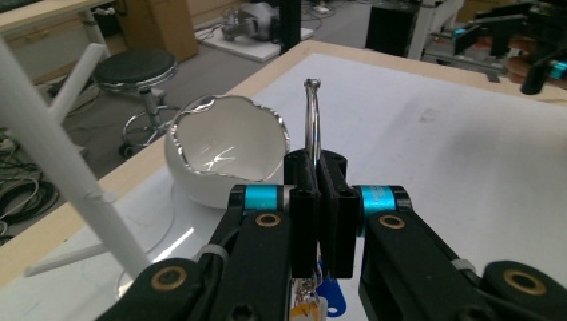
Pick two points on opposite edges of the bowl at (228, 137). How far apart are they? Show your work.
True size: about 13.6 cm
Opposite edges: (170, 171), (283, 122)
Size in the image = sqrt((283 - 170)^2 + (171 - 122)^2) = 123 px
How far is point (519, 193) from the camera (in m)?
0.363
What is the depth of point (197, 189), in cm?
28.5
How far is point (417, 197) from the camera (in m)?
0.361
